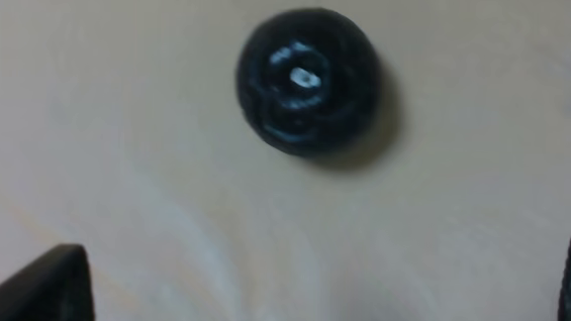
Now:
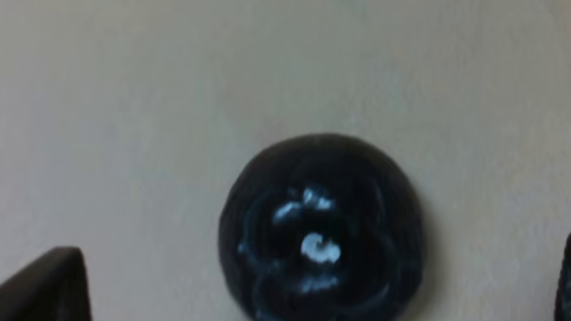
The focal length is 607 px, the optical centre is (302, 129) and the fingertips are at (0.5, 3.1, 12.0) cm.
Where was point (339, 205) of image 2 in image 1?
[316, 48]
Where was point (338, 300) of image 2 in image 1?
[318, 112]
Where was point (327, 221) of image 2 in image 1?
[308, 60]
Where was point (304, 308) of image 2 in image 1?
[296, 119]
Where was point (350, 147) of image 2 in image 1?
[323, 12]
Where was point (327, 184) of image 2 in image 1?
[307, 35]
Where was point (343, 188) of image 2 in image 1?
[318, 37]
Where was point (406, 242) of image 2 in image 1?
[364, 72]
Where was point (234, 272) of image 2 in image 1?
[247, 100]
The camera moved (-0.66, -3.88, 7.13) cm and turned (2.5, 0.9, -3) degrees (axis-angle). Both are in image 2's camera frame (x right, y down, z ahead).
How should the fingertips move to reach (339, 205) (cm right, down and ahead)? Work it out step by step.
Same point in image 1: (316, 48)
Lens distortion: small
Without the rotation = (316, 48) rotated by (-2.5, -0.9, 3) degrees = (310, 75)
Shift in y = 75 - 205 = -130 px
Pixels from centre = 75 - 129 = -54 px
Depth = (focal length · move down - pixels from centre · move ahead) / shift = (607 · (-3.88) - (-54) · 7.13) / (-130) = (-2355.16 - (-385.02)) / (-130) = -1970.14 / (-130) = 15.2 cm
Right of the camera = (x - centre x) · depth / focal length = (339 - 302) · 15.2 / 607 = 0.9 cm
Down from the camera = (y - centre y) · depth / focal length = (205 - 129) · 15.2 / 607 = 1.9 cm
From the fingertips = (right, down, depth) - fingertips = (0.9, 1.9, 15.2) - (0.5, 3.1, 12.0) = (0.4, -1.2, 3.2) cm
If I closed now, would that point be between the fingertips? no
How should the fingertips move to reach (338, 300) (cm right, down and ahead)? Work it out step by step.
Same point in image 1: (318, 112)
Lens distortion: small
Without the rotation = (318, 112) rotated by (-2.5, -0.9, 3) degrees = (309, 139)
Shift in y = 139 - 300 = -161 px
Pixels from centre = 139 - 129 = 10 px
Depth = (focal length · move down - pixels from centre · move ahead) / shift = (607 · (-3.88) - 10 · 7.13) / (-161) = (-2355.16 - 71.3) / (-161) = -2426.46 / (-161) = 15.1 cm
Right of the camera = (x - centre x) · depth / focal length = (338 - 302) · 15.1 / 607 = 0.9 cm
Down from the camera = (y - centre y) · depth / focal length = (300 - 129) · 15.1 / 607 = 4.3 cm
From the fingertips = (right, down, depth) - fingertips = (0.9, 4.3, 15.1) - (0.5, 3.1, 12.0) = (0.4, 1.2, 3.1) cm
If I closed now, would that point be between the fingertips? no
